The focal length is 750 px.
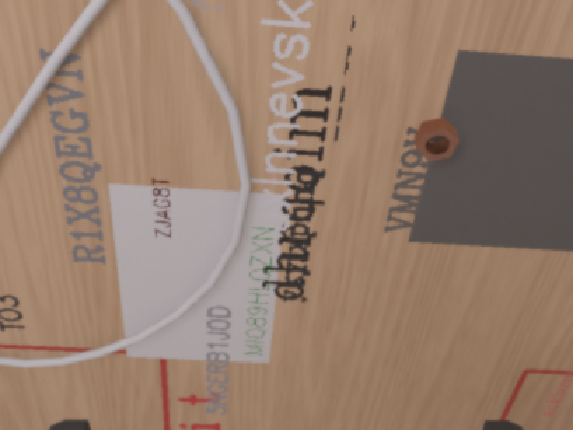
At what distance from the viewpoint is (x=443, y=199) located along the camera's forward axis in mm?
284

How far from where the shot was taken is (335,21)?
0.233 meters

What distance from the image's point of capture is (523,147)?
26.7 cm

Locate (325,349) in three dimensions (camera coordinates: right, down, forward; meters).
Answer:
(0.018, 0.062, 0.348)

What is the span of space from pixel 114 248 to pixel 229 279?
49 mm

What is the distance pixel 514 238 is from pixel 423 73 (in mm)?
90

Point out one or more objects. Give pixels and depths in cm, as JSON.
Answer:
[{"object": "nut", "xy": [439, 147], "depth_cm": 26.3}]

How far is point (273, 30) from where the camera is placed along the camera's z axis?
0.235 m

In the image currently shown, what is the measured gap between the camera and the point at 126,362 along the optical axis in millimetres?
356

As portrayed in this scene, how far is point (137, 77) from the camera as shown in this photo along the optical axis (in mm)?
248

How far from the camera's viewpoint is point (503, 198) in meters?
0.283

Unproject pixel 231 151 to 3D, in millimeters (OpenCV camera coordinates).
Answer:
(-20, -23, 269)

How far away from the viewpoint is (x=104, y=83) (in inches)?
9.83
